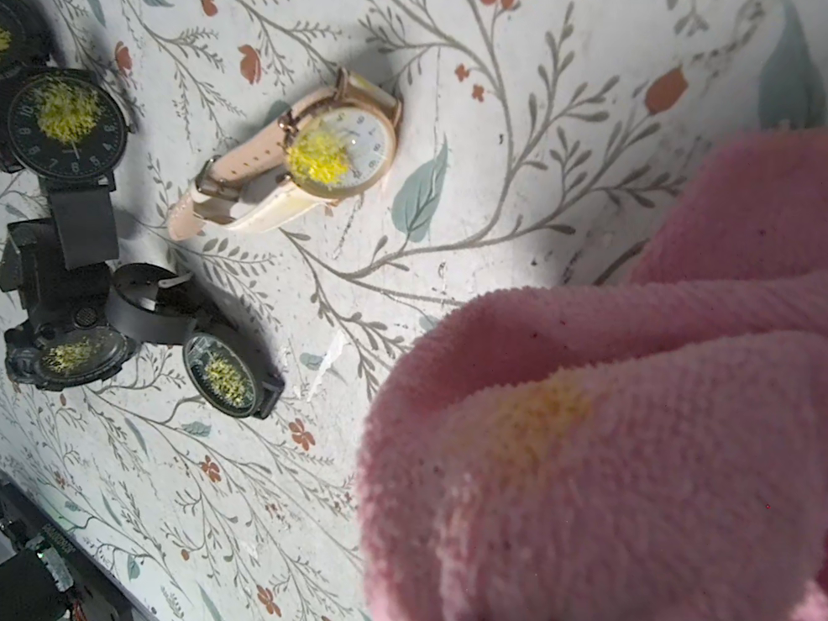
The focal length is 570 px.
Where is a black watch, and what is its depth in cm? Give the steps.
Pixel: (235, 379)
Endpoints: (114, 273), (275, 402)
Size in pixels = √((275 - 114)² + (402 - 273)²) = 206 px
Actual size ≈ 8.0 cm
Depth = focal length × actual size / size in pixels = 570 × 8.0 / 206 = 22.1 cm
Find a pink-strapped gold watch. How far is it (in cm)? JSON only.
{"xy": [330, 140], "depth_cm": 15.4}
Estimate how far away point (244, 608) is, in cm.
32.2
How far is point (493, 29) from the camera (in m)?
0.141
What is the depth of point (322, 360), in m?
0.218
